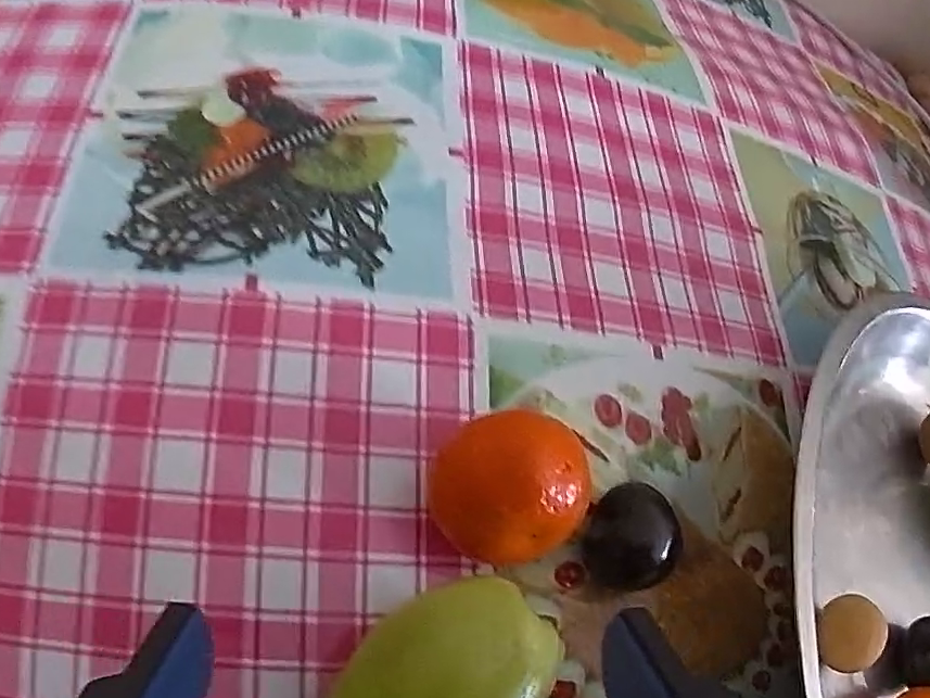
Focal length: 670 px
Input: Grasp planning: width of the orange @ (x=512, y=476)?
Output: 3.5 centimeters
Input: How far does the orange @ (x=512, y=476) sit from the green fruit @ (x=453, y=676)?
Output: 4.3 centimeters
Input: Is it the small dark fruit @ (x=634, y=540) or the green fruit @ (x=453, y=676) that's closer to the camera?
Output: the green fruit
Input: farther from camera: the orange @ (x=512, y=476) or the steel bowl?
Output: the steel bowl
